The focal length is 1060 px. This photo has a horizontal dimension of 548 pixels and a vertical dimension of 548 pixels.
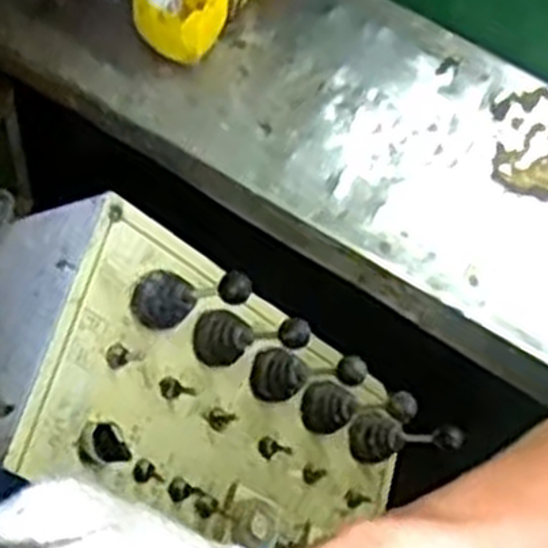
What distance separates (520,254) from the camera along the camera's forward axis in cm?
84.9

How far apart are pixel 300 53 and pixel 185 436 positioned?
1.175 ft

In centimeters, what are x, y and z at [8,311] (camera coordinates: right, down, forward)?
(-18.1, 2.6, 71.5)

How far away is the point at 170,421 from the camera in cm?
71.6

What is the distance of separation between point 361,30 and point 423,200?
0.529 ft

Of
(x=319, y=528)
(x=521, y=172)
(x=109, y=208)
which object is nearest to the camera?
(x=109, y=208)

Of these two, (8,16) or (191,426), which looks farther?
(8,16)

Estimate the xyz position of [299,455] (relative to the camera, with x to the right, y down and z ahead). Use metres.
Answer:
(0.018, 0.135, 0.799)

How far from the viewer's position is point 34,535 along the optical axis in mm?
358

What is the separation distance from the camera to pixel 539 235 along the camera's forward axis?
862 mm

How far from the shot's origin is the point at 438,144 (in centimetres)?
89.1

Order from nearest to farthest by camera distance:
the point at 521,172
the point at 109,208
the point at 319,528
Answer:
the point at 109,208 → the point at 319,528 → the point at 521,172

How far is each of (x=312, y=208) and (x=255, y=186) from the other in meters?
0.048

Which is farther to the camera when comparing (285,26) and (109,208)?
(285,26)

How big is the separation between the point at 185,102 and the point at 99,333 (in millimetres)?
256

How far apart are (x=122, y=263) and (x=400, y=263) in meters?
0.235

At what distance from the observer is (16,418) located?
25.17 inches

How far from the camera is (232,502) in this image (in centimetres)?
73.6

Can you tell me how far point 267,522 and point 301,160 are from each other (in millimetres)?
290

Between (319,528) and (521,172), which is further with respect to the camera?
(521,172)

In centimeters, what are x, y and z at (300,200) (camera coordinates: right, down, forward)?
(2.1, -5.9, 84.6)

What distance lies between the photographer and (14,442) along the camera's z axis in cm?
62.8

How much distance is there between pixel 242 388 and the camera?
0.780m
